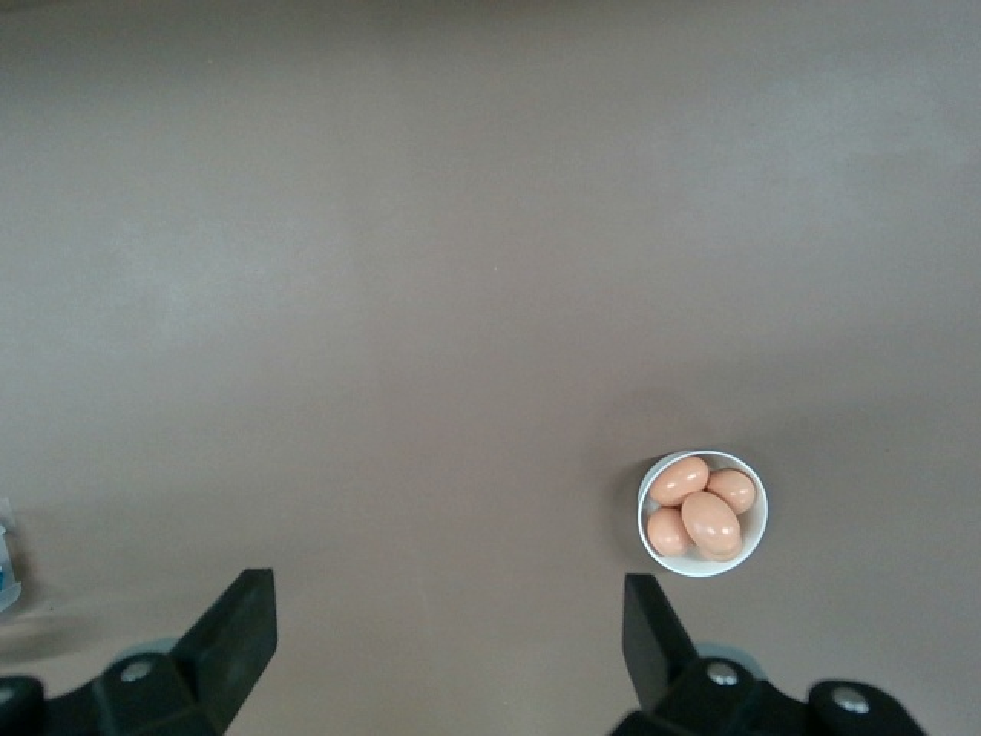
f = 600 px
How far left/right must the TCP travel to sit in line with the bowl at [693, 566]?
Close to 197 millimeters right.
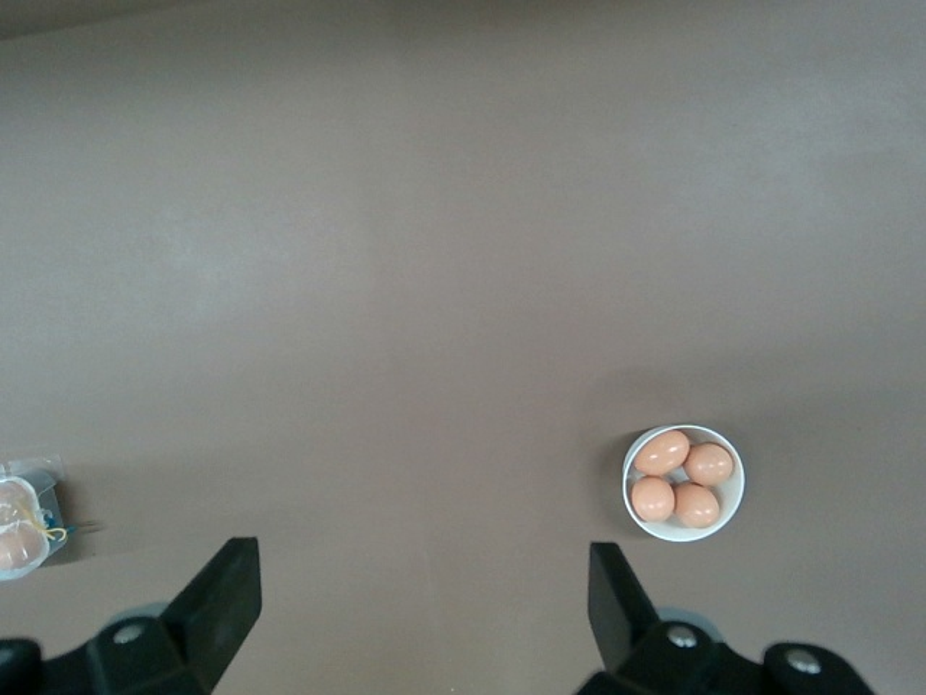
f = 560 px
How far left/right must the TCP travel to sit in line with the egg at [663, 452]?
Close to 207 millimeters right.
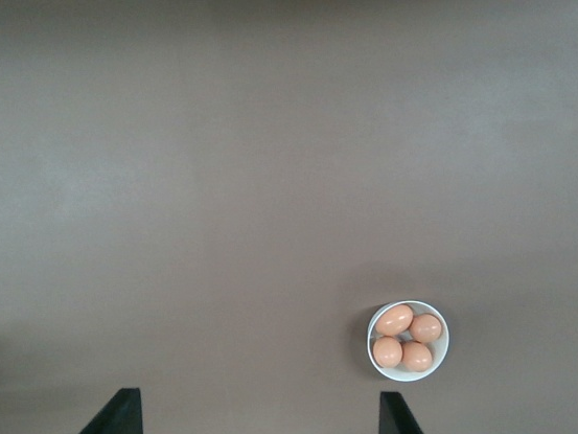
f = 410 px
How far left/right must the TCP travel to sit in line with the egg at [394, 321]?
Close to 162 millimeters right.
